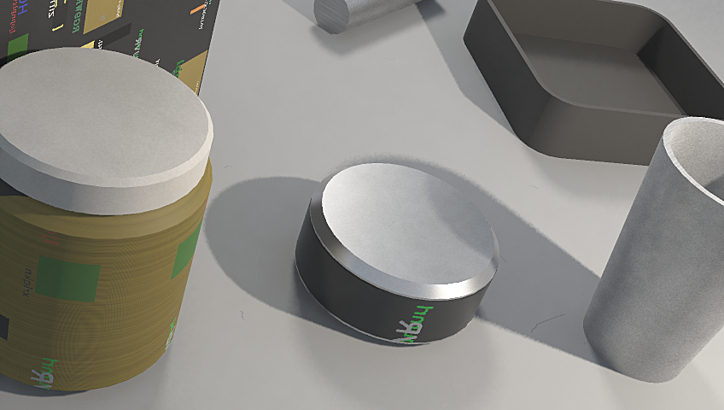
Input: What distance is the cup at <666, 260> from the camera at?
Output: About 16.2 inches.
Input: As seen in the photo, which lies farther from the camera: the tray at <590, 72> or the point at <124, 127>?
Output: The tray at <590, 72>.
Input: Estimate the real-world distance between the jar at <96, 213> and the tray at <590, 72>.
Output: About 17.1 inches.
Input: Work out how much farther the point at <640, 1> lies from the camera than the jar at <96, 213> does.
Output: About 19.0 inches.
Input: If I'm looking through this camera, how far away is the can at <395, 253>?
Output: About 16.3 inches.
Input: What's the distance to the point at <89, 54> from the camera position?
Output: About 13.7 inches.
